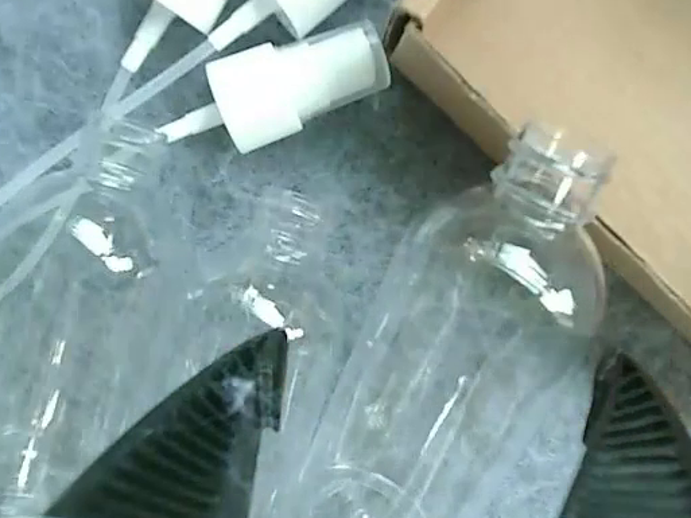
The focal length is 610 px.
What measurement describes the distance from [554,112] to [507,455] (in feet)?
0.308

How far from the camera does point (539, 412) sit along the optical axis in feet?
0.554

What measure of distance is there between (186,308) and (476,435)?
86 mm

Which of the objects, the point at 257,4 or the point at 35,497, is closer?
the point at 257,4

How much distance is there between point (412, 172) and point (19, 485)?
0.135 meters

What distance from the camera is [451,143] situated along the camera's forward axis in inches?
6.26

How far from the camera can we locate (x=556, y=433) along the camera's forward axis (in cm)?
17.0

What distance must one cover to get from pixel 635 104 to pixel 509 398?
0.085 m

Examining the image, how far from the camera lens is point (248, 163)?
160 mm

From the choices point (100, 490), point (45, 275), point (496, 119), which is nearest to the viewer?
point (100, 490)

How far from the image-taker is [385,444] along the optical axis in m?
0.170

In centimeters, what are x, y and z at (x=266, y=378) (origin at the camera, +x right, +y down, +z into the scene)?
(-1.4, 2.1, 10.8)

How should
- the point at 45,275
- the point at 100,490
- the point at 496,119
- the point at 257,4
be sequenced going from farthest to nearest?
the point at 45,275, the point at 257,4, the point at 496,119, the point at 100,490

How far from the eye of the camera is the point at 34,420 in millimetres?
163

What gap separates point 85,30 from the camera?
155 mm

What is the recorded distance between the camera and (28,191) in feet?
0.525

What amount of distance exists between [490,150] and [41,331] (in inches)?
5.00

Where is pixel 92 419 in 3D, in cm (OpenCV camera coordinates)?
(-6.6, 4.1, 15.9)

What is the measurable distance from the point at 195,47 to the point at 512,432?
0.134 meters

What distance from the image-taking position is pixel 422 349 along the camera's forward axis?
16.5 cm

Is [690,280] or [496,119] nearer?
[496,119]

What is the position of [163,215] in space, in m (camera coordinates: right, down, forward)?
(-0.048, -0.011, 0.161)

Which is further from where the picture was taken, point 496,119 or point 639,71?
point 639,71
